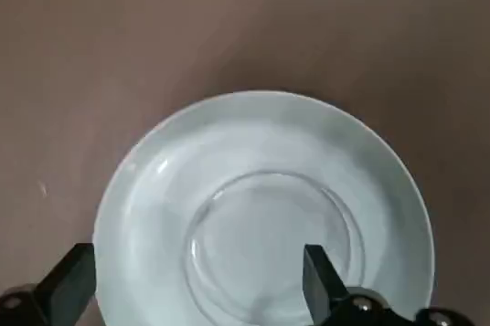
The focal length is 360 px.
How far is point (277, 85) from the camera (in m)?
0.206
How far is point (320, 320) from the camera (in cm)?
11.0
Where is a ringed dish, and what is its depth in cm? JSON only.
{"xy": [262, 220], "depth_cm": 20.2}
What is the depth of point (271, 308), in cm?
20.3
